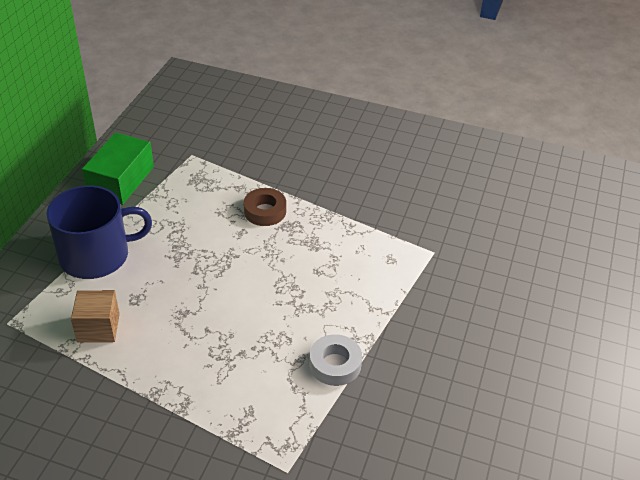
**Question:** Compute the depth of the mug seen at column 97, row 244 in camera coordinates. Use cm.
**Answer:** ~107.1 cm.

**Question:** Say whether the block seen at column 120, row 165 sits closer to the lens than the cube seen at column 95, row 316 does.
**Answer:** No.

**Question:** what's the gap in depth from the point at column 143, row 177 to the point at column 206, row 76
Use cm.
**Answer:** ~20.0 cm.

**Question:** Depth of the point at column 124, row 189 from the viewer in cm?
**Answer:** ~120.5 cm.

**Question:** The point at column 510, row 393 and the point at column 277, row 207: which is further from the camera?
**Answer:** The point at column 277, row 207.

**Question:** The point at column 533, row 128 and the point at column 107, row 264: which one is nearer to the camera?
**Answer:** The point at column 107, row 264.

